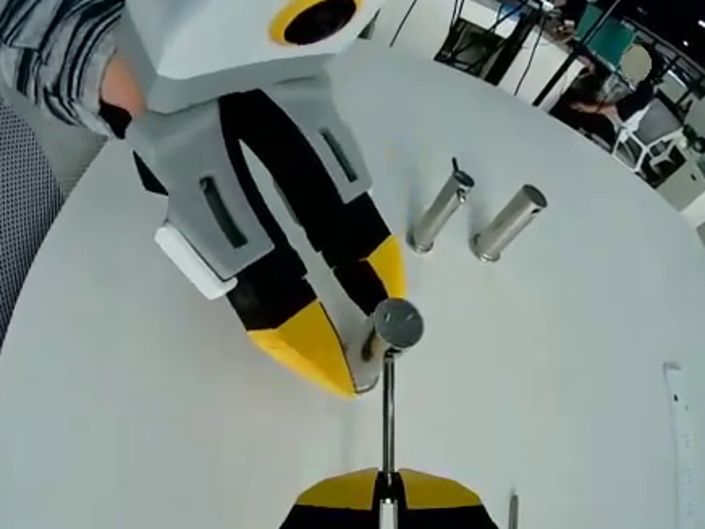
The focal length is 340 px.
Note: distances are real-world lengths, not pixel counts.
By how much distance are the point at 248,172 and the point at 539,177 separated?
33.6 cm

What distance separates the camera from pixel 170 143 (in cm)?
9.0

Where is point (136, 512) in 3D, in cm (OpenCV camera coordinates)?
(-10.4, 10.7, 10.3)

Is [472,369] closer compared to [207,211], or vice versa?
[207,211]

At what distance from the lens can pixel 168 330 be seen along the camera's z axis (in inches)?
6.14

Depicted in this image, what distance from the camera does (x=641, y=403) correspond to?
207mm

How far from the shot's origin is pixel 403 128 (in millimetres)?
304

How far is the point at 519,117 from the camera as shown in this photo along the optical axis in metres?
0.420

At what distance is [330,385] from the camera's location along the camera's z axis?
12.2 centimetres

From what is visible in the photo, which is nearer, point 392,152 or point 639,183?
point 392,152

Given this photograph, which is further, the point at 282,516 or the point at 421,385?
the point at 421,385

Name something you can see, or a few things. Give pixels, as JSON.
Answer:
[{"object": "cotter pin", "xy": [387, 410]}]

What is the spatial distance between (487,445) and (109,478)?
0.203m

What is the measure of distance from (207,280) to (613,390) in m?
0.295

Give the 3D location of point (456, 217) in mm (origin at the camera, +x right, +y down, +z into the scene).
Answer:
(79, -38, 253)

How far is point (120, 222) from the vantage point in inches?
7.16

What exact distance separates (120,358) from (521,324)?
24.8 cm

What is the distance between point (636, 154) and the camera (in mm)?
1670
